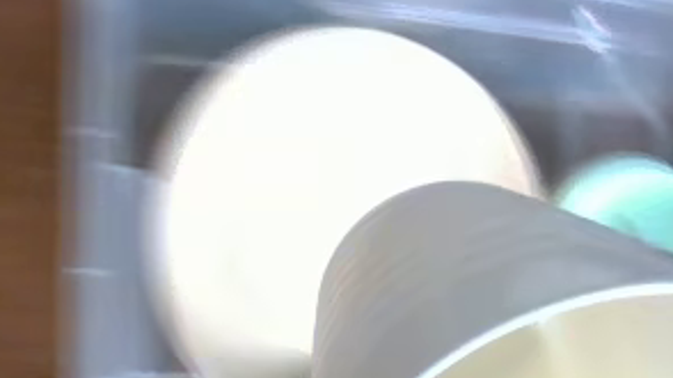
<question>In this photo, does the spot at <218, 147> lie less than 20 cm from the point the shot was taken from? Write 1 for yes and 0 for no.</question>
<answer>0</answer>
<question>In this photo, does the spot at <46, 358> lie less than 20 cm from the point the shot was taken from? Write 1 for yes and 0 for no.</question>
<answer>0</answer>
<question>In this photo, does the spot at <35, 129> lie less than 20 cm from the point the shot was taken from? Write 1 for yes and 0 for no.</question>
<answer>0</answer>
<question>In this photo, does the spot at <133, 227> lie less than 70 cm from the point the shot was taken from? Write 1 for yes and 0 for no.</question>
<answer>1</answer>
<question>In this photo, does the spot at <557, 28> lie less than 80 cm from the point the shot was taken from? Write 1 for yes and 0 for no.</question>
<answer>1</answer>
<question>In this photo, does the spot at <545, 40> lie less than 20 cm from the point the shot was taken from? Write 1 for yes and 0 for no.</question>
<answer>0</answer>
